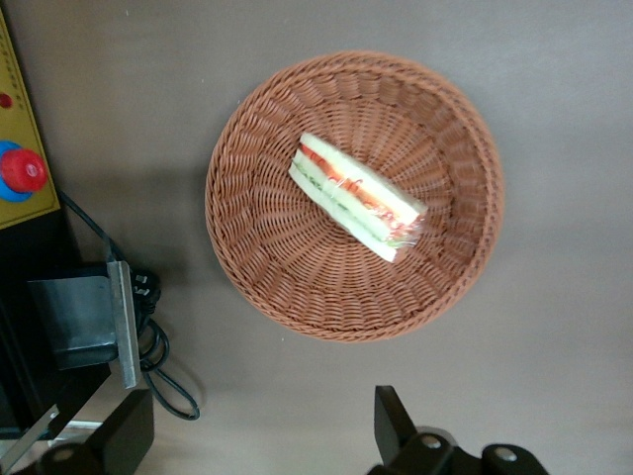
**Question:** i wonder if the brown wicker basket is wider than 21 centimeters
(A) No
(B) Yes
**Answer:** B

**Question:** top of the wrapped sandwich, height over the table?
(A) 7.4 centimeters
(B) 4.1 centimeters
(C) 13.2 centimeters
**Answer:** C

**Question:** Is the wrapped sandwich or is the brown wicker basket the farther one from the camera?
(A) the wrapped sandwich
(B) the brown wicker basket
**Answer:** B

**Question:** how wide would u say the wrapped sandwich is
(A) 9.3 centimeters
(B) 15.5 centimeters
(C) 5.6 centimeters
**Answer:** C

